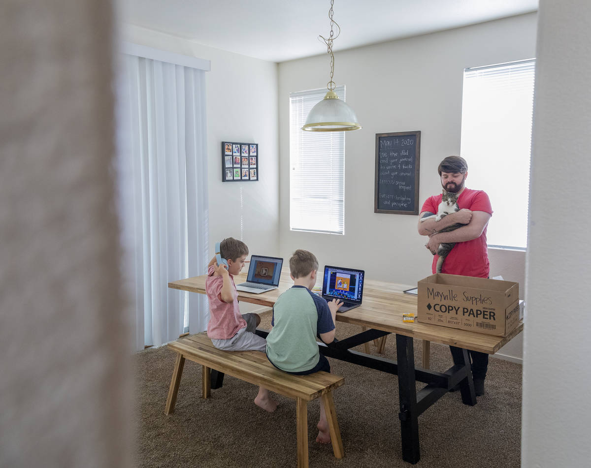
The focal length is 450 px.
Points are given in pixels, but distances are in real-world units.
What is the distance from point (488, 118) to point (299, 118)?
2282 mm

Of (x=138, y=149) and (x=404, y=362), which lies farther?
(x=138, y=149)

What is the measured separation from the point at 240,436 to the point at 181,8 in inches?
128

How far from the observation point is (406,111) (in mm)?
4508

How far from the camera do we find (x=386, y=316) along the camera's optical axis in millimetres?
2539

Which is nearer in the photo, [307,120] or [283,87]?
[307,120]

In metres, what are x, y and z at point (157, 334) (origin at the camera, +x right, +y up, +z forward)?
(-1.31, -0.96, 4.32)

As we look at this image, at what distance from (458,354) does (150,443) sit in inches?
80.3

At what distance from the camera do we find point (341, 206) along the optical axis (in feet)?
17.2

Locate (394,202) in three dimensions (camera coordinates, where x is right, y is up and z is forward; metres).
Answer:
(1.02, 0.33, 4.67)

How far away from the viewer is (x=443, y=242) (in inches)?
121

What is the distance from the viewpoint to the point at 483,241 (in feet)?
10.1

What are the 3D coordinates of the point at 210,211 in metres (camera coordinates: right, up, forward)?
(-0.92, 0.24, 4.90)

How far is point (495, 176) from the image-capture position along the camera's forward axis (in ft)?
13.1

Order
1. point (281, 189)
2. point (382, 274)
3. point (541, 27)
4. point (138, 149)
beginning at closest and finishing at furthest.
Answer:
point (541, 27), point (138, 149), point (382, 274), point (281, 189)

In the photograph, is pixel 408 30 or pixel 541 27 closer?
pixel 541 27

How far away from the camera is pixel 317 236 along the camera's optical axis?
542 centimetres

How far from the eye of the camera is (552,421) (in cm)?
116

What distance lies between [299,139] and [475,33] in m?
2.27

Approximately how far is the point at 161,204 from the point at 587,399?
3.85 meters

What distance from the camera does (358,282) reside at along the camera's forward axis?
2.86 meters

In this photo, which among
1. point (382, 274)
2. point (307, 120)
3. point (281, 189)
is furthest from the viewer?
point (281, 189)

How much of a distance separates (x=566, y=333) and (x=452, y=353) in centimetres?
209
